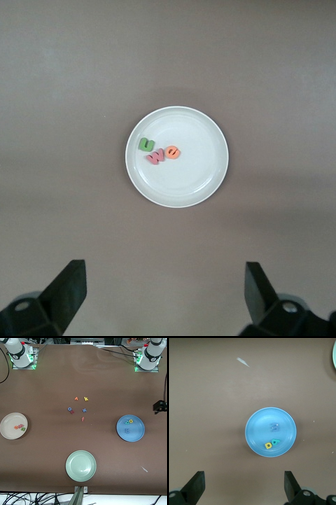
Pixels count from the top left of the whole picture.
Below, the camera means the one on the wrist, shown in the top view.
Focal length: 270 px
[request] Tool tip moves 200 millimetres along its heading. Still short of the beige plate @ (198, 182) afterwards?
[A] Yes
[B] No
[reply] [A] Yes
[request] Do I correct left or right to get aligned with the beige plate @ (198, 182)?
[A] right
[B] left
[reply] [A] right
